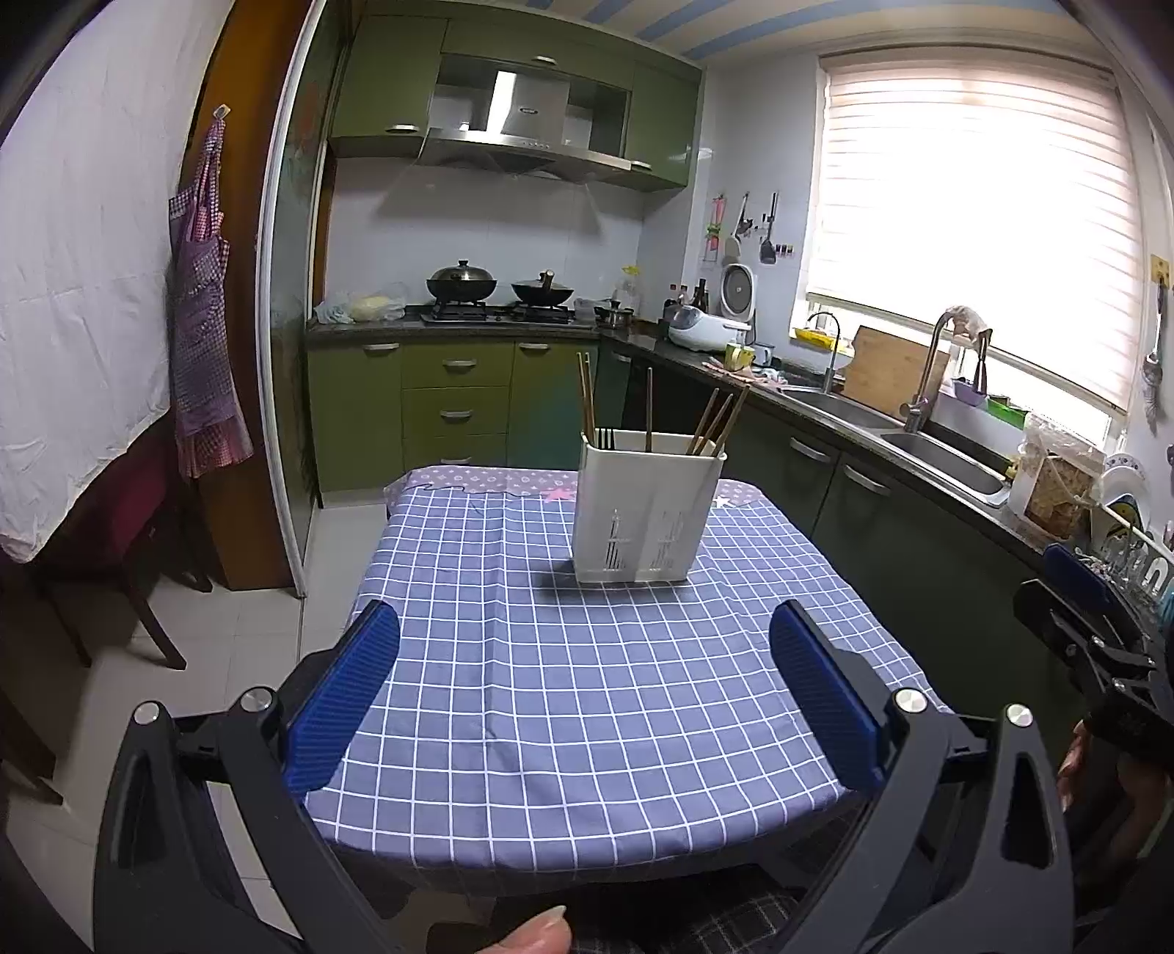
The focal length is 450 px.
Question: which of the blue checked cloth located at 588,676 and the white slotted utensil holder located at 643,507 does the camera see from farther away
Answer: The white slotted utensil holder

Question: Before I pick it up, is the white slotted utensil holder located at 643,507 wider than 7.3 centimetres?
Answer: Yes

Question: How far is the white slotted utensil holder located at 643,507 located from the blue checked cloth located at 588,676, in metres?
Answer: 0.18 metres

